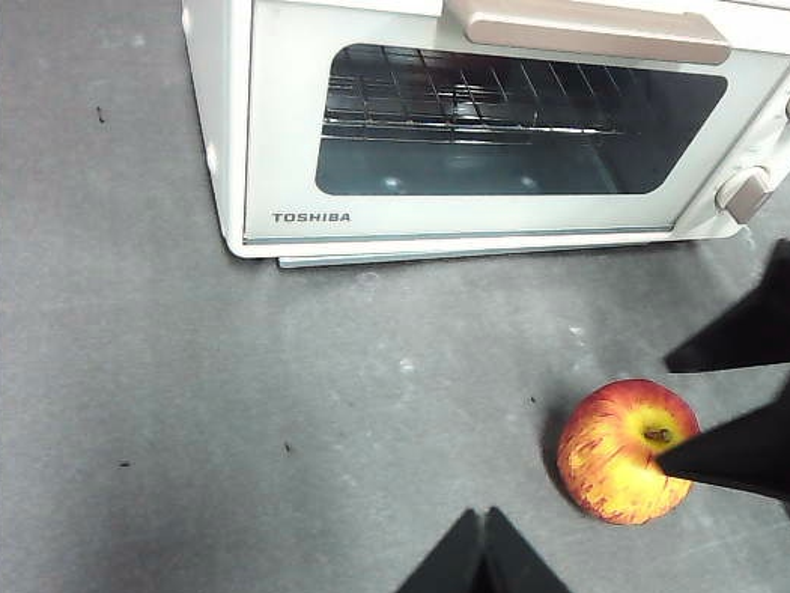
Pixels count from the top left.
Operator: Tell me whether the handle sits left of the fingers. True or false?
Robot: false
Operator: Tell me whether the apple sits left of the fingers. True or false?
Robot: false
Operator: How far forward of the tool tip is the apple, along the tool axis? In cm, please.
Robot: 21.2
Operator: Is the handle still farther away than 9 cm along the line the tool tip is pointing? True or false?
Robot: true
